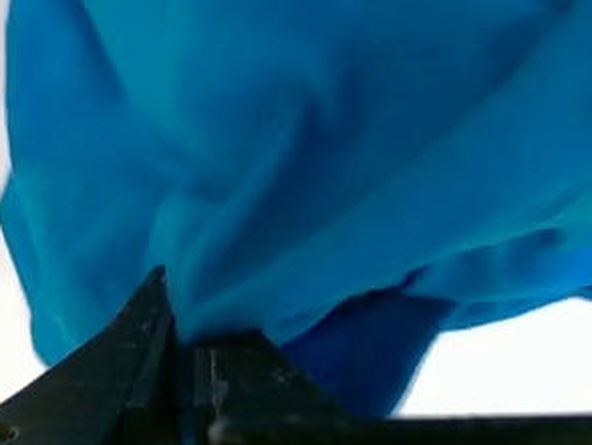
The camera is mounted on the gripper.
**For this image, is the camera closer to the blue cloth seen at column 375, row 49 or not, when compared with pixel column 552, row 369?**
yes

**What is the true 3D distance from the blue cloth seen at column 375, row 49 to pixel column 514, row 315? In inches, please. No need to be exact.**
4 in

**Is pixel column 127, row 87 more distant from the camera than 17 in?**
no

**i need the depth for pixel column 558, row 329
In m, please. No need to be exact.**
0.26 m

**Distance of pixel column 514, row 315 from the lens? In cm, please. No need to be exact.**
25 cm

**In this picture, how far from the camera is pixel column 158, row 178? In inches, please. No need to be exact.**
9 in

